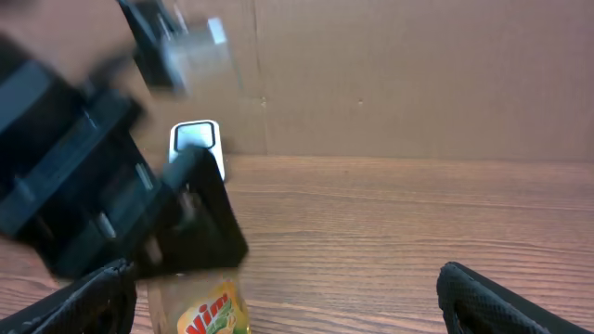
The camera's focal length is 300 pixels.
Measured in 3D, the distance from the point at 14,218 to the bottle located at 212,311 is 122 mm.
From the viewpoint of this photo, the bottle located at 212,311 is 186 mm away.
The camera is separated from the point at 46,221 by 102 mm.
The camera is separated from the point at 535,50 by 490 mm.
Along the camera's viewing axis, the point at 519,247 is 362 mm out.
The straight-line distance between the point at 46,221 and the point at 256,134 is 547 mm.
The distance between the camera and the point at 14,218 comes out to 97 mm.
